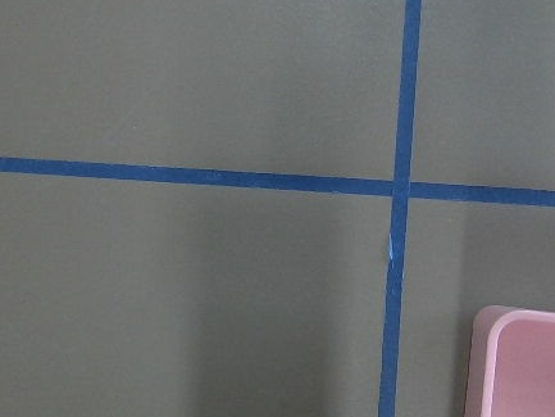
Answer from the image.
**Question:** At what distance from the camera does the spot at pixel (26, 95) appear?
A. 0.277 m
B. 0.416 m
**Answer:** B

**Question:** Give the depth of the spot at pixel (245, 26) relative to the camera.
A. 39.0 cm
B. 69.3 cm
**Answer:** A

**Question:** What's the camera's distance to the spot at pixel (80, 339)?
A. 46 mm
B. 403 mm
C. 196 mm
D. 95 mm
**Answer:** B

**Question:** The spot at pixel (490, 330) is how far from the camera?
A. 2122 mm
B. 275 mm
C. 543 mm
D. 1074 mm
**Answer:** B

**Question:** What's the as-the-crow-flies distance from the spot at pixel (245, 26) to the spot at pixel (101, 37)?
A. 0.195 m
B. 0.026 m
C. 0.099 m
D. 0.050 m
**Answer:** C

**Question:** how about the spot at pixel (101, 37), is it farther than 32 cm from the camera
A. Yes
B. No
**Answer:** A

